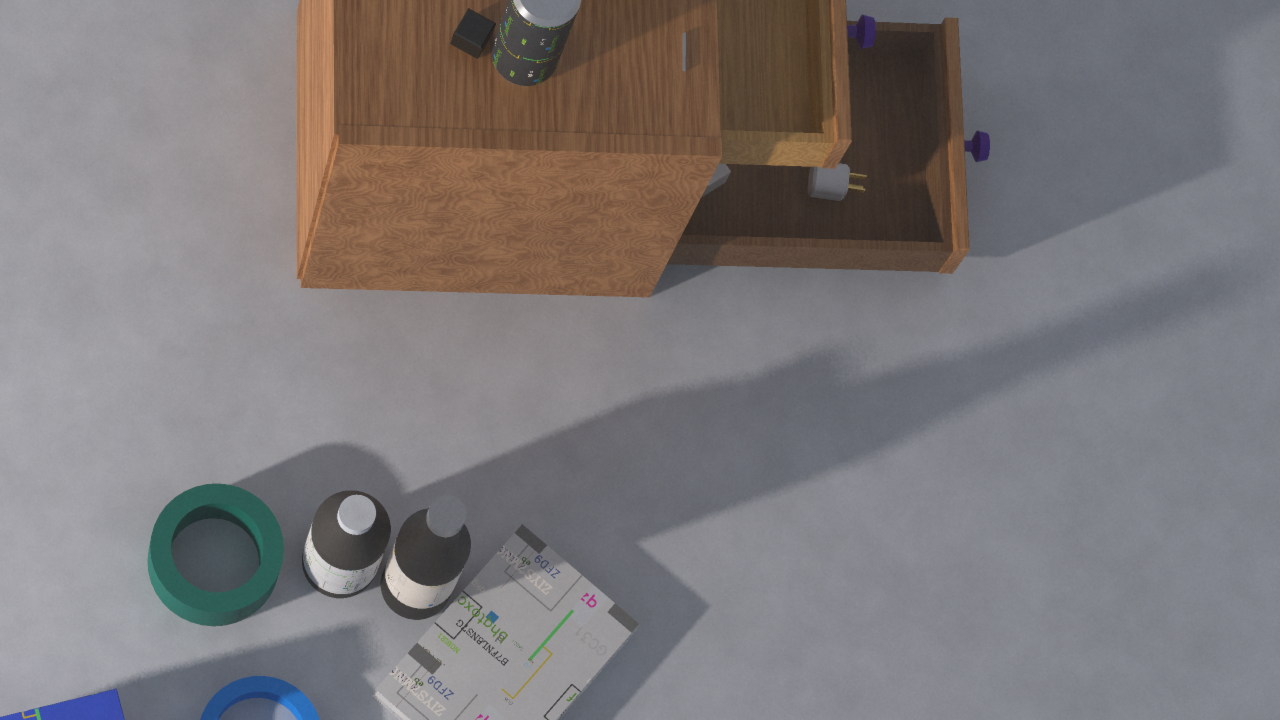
1. Range to point <1121, 697>, in feet? Round it.
12 ft
2. Range to the plug near <832, 182>, in feet? Round it.
12 ft
3. Range to point <370, 578>, in feet? Round it.
12 ft
4. Range to the block near <473, 33>, in feet? Round it.
11 ft
5. Range to point <725, 104>, in feet? Round it.
11 ft
6. Range to the bottle near <427, 559>, in feet? Round it.
11 ft
7. Estimate the camera's range to point <963, 169>. [feet] Round it.
12 ft
8. How far away does point <1163, 32> sit from the point where this was shot, in feet? Round it.
13 ft
